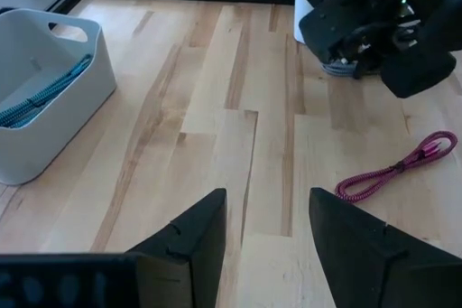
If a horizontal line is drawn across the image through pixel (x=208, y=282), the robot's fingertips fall above it.
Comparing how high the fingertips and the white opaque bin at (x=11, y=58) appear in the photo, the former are lower.
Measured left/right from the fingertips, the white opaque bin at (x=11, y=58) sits 12.1 inches left.
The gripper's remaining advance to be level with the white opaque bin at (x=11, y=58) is 11.5 inches.
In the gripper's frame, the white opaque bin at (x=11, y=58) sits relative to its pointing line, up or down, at 1.5 inches up.
